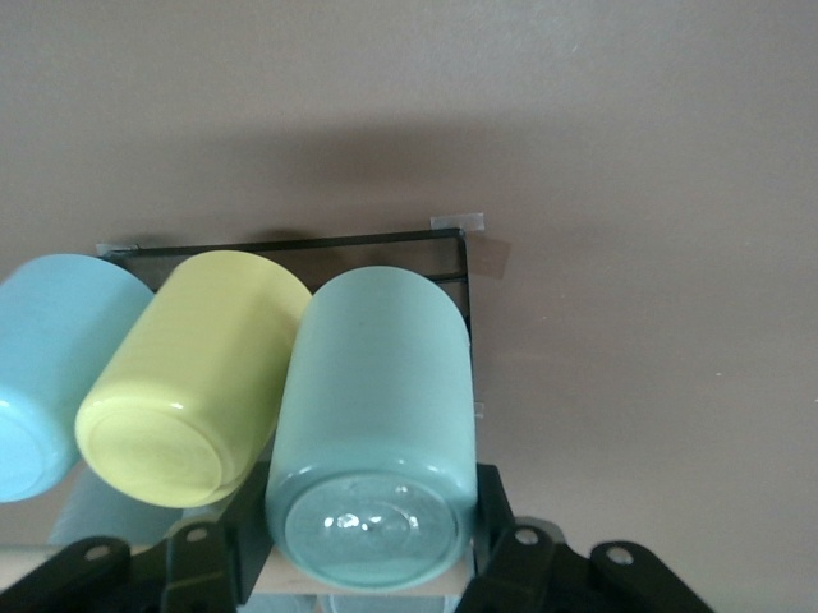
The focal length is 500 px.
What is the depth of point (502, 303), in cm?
30.5
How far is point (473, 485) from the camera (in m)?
0.132
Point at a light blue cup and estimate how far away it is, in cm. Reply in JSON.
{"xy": [50, 370], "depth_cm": 17.2}
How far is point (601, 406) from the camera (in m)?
0.332
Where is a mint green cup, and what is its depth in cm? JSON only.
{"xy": [371, 422], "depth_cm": 12.8}
